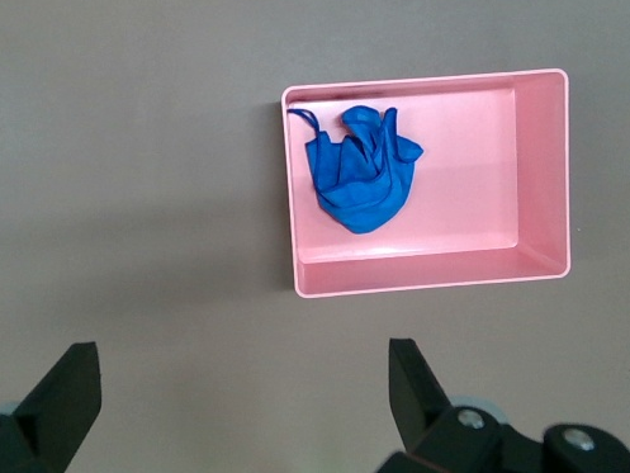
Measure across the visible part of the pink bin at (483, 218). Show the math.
True size ~ 33.8 cm
Edges: (289, 192), (567, 172)
Apparent size = sqrt((567 - 289)**2 + (192 - 172)**2) = 279 px
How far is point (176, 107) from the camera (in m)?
0.636
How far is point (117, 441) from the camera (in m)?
0.686
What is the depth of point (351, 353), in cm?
67.7
